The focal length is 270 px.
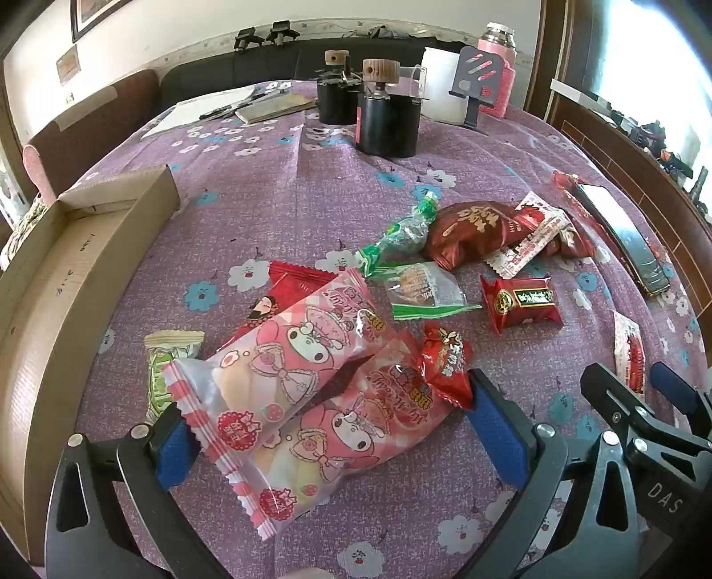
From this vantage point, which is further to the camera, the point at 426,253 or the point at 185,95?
the point at 185,95

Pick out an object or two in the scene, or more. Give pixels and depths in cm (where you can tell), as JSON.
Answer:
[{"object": "open cardboard box", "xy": [80, 267]}, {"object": "small red candy", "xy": [445, 361], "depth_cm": 9.5}, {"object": "clear green-edged pack", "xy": [423, 290]}, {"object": "red square pack", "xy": [521, 301], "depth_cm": 11.8}, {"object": "green twist candy", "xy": [401, 232], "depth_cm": 14.6}, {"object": "purple flowered cloth", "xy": [276, 196], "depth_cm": 18.8}]

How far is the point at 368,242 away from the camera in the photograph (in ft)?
0.53

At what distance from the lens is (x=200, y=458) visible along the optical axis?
0.296ft

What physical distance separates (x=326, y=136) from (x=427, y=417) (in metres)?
0.28

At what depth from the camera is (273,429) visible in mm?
80

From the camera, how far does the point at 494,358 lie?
11.8cm

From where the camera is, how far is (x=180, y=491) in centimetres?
7.9

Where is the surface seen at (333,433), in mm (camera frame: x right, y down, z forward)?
(-3, 48, 85)

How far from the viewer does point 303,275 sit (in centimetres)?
12.8

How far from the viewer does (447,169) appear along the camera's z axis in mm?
214

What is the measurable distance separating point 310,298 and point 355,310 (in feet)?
0.06

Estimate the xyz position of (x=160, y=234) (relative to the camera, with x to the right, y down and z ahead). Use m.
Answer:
(-0.138, -0.044, 0.172)

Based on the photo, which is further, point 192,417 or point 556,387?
point 556,387

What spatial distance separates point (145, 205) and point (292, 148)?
0.14 metres

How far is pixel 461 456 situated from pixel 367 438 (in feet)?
0.15

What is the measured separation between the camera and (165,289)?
142 millimetres

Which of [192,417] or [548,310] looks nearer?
[192,417]
